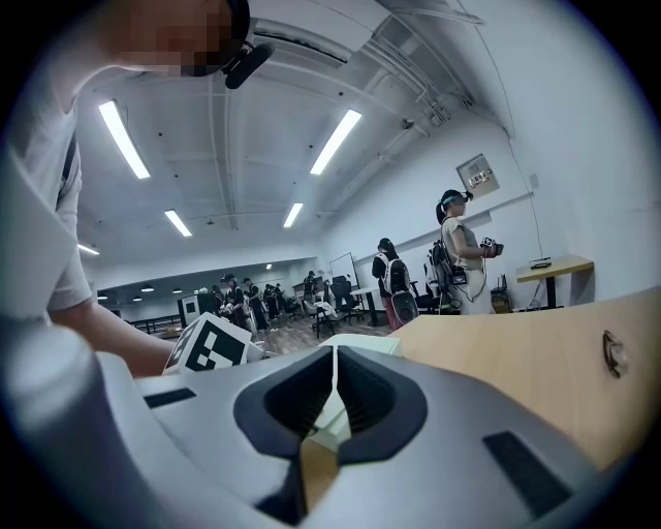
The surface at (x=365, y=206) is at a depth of 140.3 in.
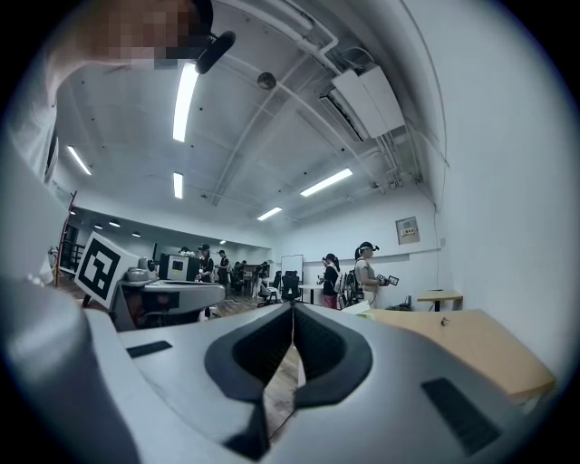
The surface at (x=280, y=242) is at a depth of 237.3 in.
